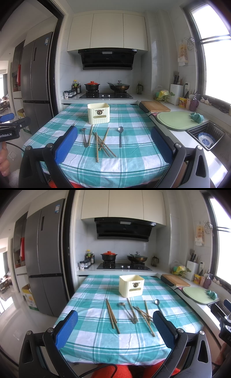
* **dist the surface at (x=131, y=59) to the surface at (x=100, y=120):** 1.179 m
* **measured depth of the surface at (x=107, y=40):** 1.102 m
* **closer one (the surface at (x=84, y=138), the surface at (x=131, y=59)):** the surface at (x=84, y=138)
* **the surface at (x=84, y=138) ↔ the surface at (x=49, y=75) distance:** 1.001 m
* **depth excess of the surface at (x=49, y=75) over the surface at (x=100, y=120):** 0.282 m
